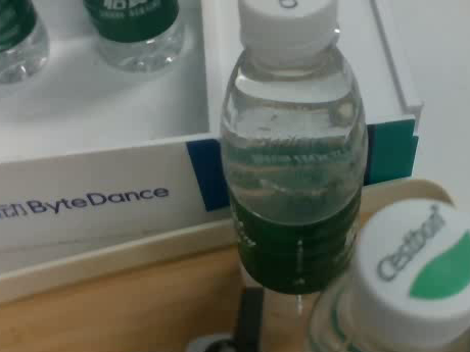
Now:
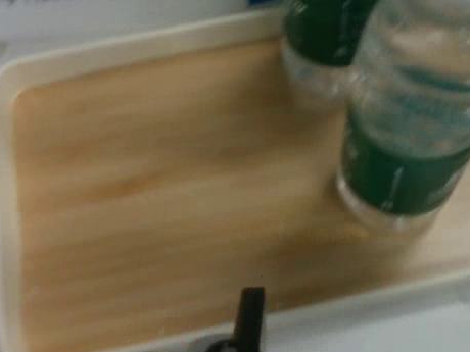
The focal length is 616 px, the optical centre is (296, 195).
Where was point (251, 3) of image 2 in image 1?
[207, 211]
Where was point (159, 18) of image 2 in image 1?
[110, 229]
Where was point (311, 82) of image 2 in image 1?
[271, 304]
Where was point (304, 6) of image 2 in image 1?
[255, 243]
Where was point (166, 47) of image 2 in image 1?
[114, 263]
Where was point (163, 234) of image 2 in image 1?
out of view
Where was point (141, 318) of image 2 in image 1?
out of view
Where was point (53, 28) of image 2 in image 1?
out of view
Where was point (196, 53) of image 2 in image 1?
[148, 266]
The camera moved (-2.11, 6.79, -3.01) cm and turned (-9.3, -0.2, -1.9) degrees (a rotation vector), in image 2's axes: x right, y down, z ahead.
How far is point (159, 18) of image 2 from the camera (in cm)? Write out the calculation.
Same point in image 1: (110, 229)
Lens distortion: small
Corrected for the turn = (110, 229) rotated by (9.3, 0.2, 1.9) degrees = (112, 123)
Parallax in y = 123 - 18 = 105 px
Pixels from centre = 123 - 195 = -72 px
Depth = (focal length × move down - pixels from centre × move ahead) / parallax = (616 × 6.79 - (-72) × (-3.01)) / 105 = (4182.64 - 216.72) / 105 = 3965.92 / 105 = 37.8 cm
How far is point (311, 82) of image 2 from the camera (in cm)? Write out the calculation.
Same point in image 1: (271, 304)
Lens distortion: small
Corrected for the turn = (271, 304) rotated by (9.3, 0.2, 1.9) degrees = (272, 202)
Parallax in y = 202 - 82 = 120 px
Pixels from centre = 202 - 195 = 7 px
Depth = (focal length × move down - pixels from centre × move ahead) / parallax = (616 × 6.79 - 7 × (-3.01)) / 120 = (4182.64 - (-21.07)) / 120 = 4203.71 / 120 = 35.0 cm
